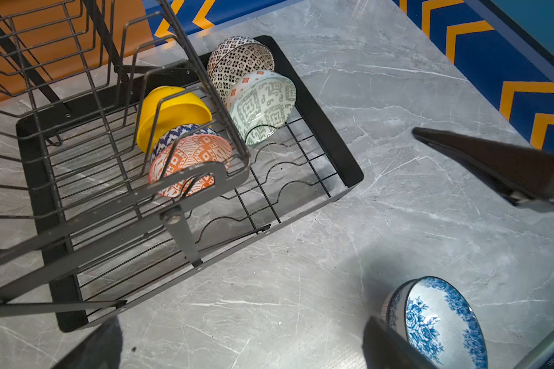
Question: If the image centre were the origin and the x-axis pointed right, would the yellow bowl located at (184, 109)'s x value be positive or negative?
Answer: negative

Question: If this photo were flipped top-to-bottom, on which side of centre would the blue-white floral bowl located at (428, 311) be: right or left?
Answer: right

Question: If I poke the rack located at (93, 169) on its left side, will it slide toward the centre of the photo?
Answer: yes

